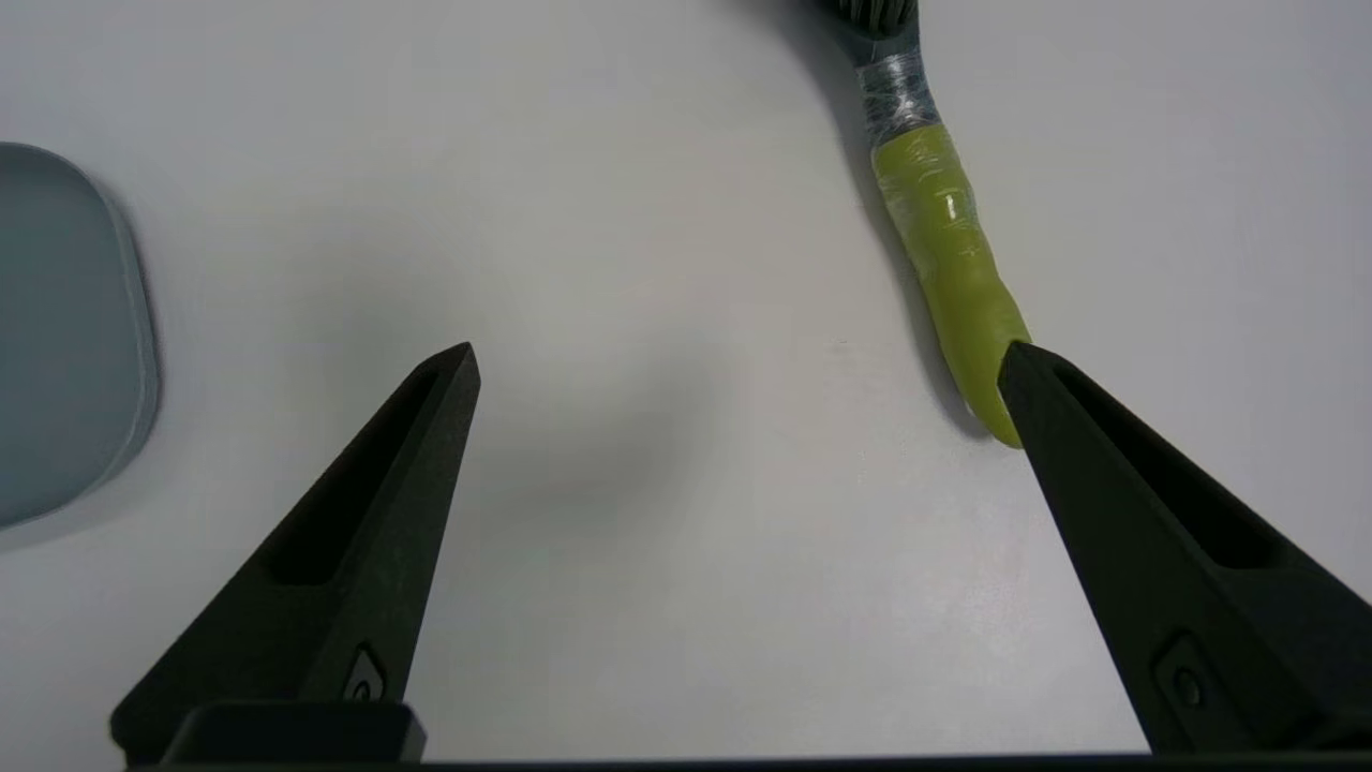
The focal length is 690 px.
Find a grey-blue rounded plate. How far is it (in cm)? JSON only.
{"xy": [63, 332], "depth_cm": 24.9}
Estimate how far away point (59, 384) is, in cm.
24.7
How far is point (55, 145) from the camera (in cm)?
26.4
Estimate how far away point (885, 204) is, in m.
0.260
